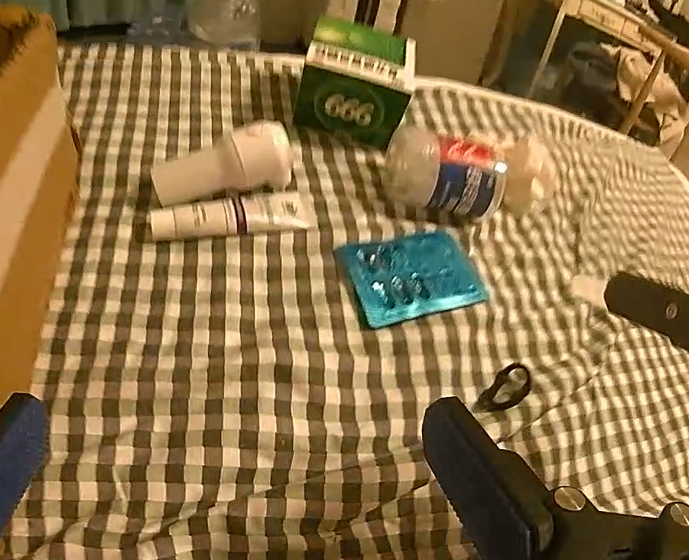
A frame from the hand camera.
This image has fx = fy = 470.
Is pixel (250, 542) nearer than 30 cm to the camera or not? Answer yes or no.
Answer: yes
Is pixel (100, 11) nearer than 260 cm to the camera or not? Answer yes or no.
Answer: yes
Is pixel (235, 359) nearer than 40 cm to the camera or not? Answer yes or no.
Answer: yes
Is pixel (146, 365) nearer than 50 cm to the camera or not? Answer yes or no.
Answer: yes
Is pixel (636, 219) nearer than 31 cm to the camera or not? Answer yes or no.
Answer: no
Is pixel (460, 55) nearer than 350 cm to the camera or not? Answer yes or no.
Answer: yes
